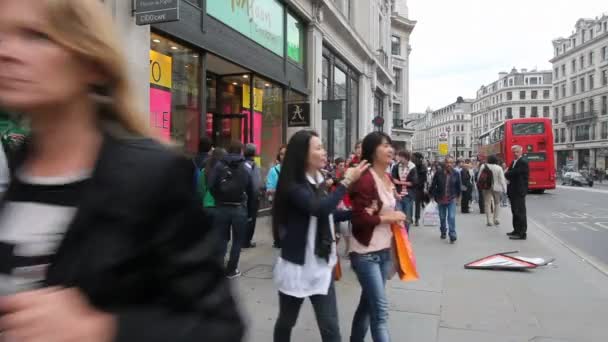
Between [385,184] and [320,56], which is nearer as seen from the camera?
[385,184]

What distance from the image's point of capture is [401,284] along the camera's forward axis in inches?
235

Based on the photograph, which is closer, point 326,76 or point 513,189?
point 513,189

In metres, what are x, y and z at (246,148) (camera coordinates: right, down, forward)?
(-1.06, -0.42, 7.93)

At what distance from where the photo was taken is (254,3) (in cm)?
1144

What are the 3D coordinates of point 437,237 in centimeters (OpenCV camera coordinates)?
(319, 159, 1025)

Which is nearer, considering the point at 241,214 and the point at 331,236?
the point at 331,236

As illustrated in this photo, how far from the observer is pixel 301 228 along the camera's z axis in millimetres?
3117

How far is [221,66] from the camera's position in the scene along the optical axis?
1082 cm

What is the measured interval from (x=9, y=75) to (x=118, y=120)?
21cm

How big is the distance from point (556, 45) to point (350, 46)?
69.0 metres

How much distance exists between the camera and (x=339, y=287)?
19.0ft

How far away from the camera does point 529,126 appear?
80.3ft

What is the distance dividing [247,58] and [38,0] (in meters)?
10.7

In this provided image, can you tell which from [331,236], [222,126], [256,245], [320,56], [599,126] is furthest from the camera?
[599,126]

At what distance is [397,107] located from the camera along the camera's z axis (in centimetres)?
4438

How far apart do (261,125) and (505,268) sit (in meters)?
7.99

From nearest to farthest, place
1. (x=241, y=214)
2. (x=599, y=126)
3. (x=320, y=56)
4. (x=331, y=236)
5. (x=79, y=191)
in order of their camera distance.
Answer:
1. (x=79, y=191)
2. (x=331, y=236)
3. (x=241, y=214)
4. (x=320, y=56)
5. (x=599, y=126)

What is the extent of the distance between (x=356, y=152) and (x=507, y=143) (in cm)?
1977

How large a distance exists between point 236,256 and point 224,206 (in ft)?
2.40

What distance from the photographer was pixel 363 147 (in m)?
3.71

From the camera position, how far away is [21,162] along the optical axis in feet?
3.19

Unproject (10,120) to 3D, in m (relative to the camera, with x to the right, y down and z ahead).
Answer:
(-0.70, -0.12, 1.03)
